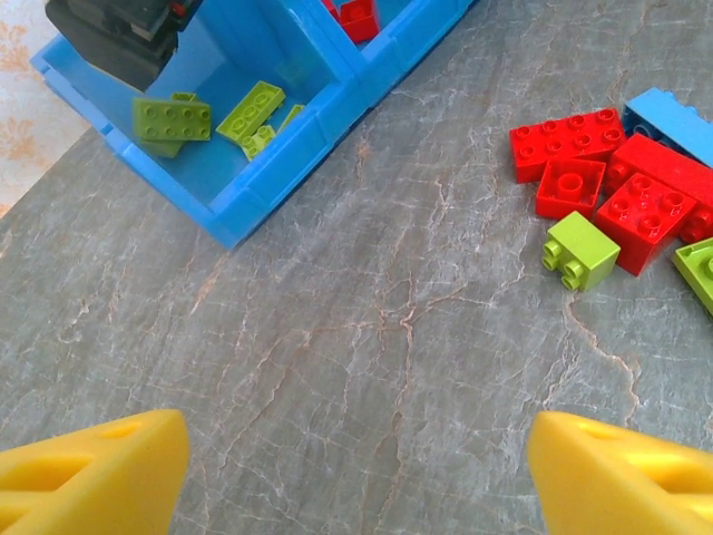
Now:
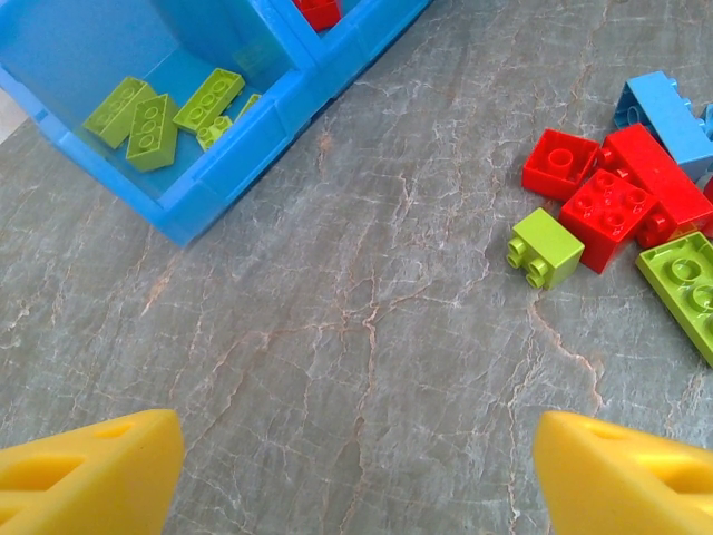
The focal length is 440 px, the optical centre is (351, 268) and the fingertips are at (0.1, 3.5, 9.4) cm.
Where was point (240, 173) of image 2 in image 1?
[283, 180]
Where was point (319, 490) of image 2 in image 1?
[358, 481]
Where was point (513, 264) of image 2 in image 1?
[548, 266]
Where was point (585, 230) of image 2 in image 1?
[621, 232]
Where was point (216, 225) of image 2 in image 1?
[260, 229]
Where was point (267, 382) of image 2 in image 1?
[309, 378]
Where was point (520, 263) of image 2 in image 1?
[556, 265]
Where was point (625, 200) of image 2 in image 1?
[662, 202]
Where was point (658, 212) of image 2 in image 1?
[702, 209]
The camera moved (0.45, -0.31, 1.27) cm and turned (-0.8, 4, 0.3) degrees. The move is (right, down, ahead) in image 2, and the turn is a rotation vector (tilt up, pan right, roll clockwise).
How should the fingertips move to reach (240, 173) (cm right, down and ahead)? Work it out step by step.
Same point in image 1: (283, 180)
Lens distortion: small, but the shift is too small to rely on once the turn is undone
Depth by eye ≈ 29.9 cm
Right of the camera = (x - centre x) · depth / focal length = (240 - 351) · 29.9 / 440 = -7.5 cm
Down from the camera = (y - centre y) · depth / focal length = (173 - 268) · 29.9 / 440 = -6.5 cm
From the fingertips = (right, down, depth) - fingertips = (-7.5, -6.5, 29.9) - (0.1, 3.5, 9.4) = (-7.6, -10.0, 20.5) cm
Would closing now pinch that exact spot? no
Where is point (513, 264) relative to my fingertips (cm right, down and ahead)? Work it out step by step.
Same point in image 1: (548, 266)
Lens distortion: small
With the camera's turn undone = (548, 266) rotated by (0.8, -4, -0.3) degrees = (512, 259)
Parallax in y = 259 - 264 = -5 px, too small to triangulate
Depth by eye ≈ 24.9 cm
Right of the camera = (x - centre x) · depth / focal length = (513 - 351) · 24.9 / 440 = 9.2 cm
Down from the camera = (y - centre y) · depth / focal length = (264 - 268) · 24.9 / 440 = -0.2 cm
From the fingertips = (right, down, depth) - fingertips = (9.2, -0.2, 24.9) - (0.1, 3.5, 9.4) = (9.1, -3.7, 15.5) cm
Would closing now pinch that exact spot? no
